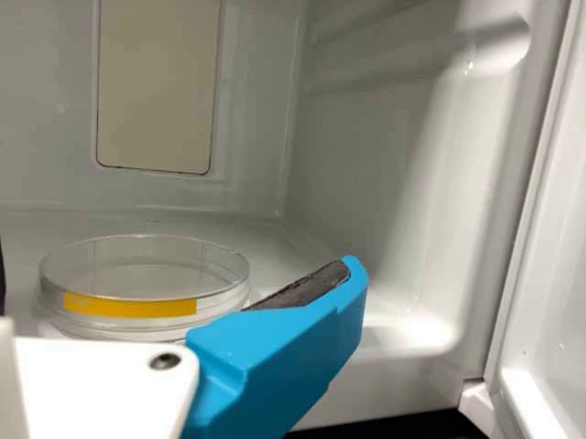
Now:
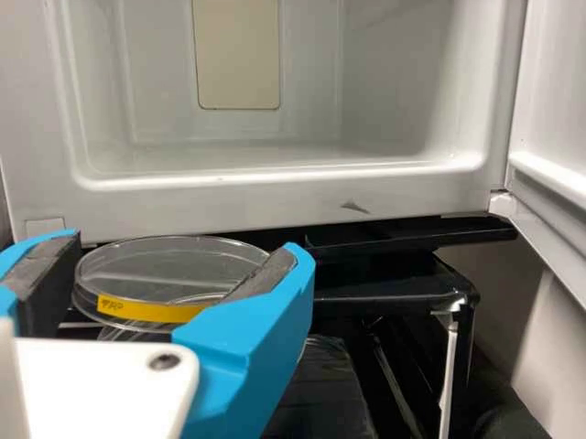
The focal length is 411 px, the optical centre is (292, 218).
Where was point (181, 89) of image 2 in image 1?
[72, 129]
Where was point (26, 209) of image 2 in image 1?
out of view
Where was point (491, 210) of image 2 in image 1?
[461, 409]
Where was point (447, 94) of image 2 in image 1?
[411, 215]
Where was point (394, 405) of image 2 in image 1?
out of view
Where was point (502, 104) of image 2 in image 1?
[490, 263]
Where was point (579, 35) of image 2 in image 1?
out of view
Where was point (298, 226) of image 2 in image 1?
out of view
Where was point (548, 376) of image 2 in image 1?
out of view
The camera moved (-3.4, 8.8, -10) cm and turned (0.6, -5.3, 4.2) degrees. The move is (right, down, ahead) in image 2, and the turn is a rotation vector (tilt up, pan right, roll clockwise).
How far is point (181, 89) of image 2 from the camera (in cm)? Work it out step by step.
Same point in image 1: (72, 129)
Lens distortion: small
Corrected for the turn = (72, 129) rotated by (-0.6, 5.3, -4.2) degrees = (114, 152)
Disparity in x = 114 − 181 = -67 px
Pixels from centre = 114 − 292 = -178 px
Depth = (focal length × move right − pixels from centre × move ahead) / disparity = (411 × (-3.4) − (-178) × (-10)) / (-67) = (-1397.4 − 1780) / (-67) = -3177.4 / (-67) = 47.4 cm
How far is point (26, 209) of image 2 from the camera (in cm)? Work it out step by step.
Same point in image 1: out of view, so can't triangulate
Depth ≈ 22.0 cm
